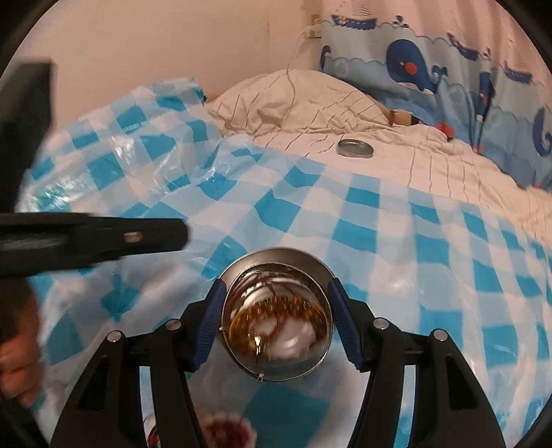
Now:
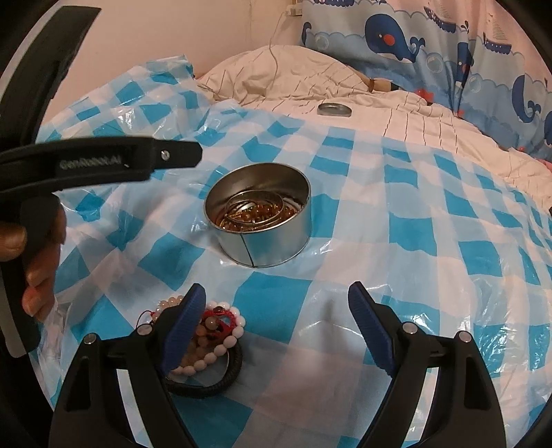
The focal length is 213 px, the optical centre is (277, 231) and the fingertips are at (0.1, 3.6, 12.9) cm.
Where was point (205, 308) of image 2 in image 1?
[213, 420]
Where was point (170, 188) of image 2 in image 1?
[170, 258]
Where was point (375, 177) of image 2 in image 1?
[405, 251]
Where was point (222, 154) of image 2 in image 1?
[231, 216]
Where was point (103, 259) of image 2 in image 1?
[97, 332]
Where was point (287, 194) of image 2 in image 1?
[308, 282]
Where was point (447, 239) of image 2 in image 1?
[473, 331]
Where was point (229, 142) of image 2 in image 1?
[240, 196]
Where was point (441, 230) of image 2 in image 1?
[469, 323]
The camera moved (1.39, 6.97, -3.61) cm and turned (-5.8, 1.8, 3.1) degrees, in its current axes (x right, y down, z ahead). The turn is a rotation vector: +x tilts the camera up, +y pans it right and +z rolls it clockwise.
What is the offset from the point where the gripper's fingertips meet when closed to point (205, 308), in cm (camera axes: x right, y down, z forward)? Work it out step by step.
Match in image 1: (213, 420)
Lens distortion: too large to triangulate
Estimated depth ≈ 15.5 cm
Right of the camera ≈ -5.7 cm
Down from the camera ≈ 6.2 cm
Offset = (right, down, depth) - fingertips = (-5.7, 6.2, 15.5) - (0.1, 3.6, 12.9) = (-5.8, 2.6, 2.6) cm
If I closed now, would that point be between the fingertips? no
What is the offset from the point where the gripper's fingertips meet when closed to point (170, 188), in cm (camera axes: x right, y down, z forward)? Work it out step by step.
Match in image 1: (170, 258)
Lens distortion: too large to triangulate
Estimated depth ≈ 24.3 cm
Right of the camera ≈ -13.6 cm
Down from the camera ≈ -5.4 cm
Offset = (right, down, depth) - fingertips = (-13.6, -5.4, 24.3) - (0.1, 3.6, 12.9) = (-13.7, -9.0, 11.4) cm
If I closed now, would that point be between the fingertips? no
